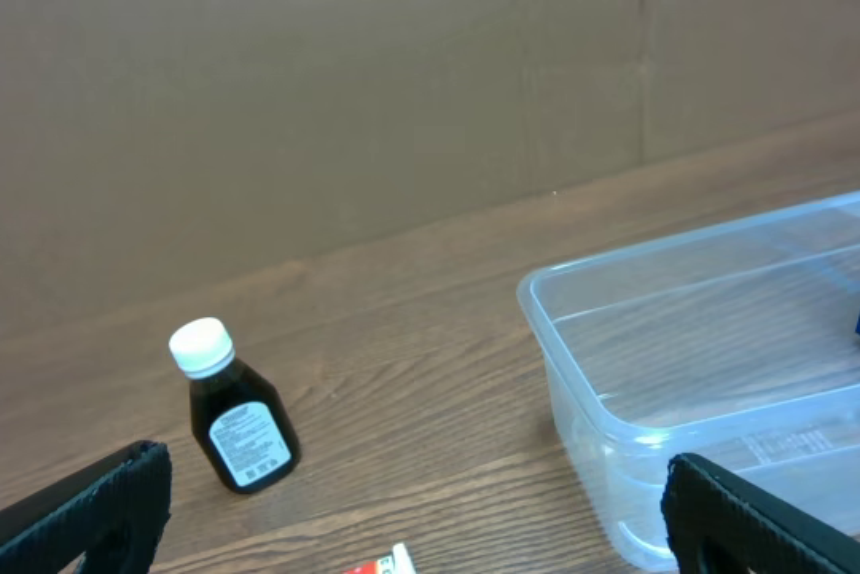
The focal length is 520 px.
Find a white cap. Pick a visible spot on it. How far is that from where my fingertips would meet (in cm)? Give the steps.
Where the fingertips would meet: pixel (411, 472), depth ~ 9.5 cm
White cap: pixel (199, 342), depth ~ 27.6 cm
Ahead = object depth - fingertip depth = 27.6 - 9.5 = 18.1 cm
Right of the fingertips ~ -11.5 cm
Down from the fingertips ~ -0.5 cm
Straight-line distance = sqrt(ahead**2 + right**2 + down**2) = sqrt(18.1**2 + (-11.5)**2 + (-0.5)**2) = 21.5 cm
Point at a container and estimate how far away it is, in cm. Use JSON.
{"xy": [709, 359], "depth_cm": 33.2}
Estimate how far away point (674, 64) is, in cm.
58.6
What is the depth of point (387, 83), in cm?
53.9
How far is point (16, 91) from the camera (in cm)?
48.2
